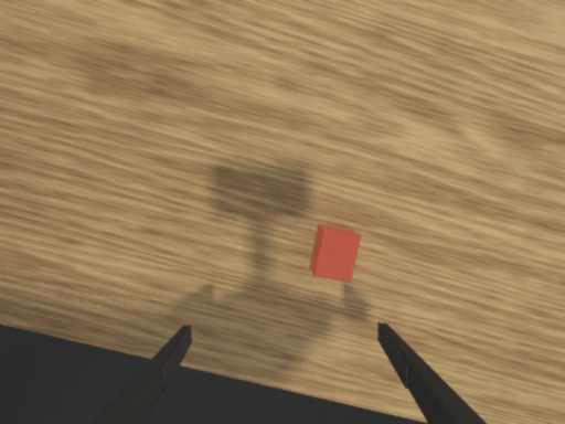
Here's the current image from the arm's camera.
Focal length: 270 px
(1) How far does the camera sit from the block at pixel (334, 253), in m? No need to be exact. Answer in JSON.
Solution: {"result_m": 0.22}
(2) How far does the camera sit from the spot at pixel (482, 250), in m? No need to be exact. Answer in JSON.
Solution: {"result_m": 0.25}
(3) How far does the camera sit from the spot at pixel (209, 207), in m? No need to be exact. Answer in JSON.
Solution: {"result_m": 0.24}
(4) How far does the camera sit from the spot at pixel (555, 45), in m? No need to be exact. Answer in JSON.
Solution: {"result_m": 0.22}
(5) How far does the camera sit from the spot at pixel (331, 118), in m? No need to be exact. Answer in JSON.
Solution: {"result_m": 0.23}
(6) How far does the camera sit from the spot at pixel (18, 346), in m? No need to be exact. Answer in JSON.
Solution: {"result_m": 1.15}
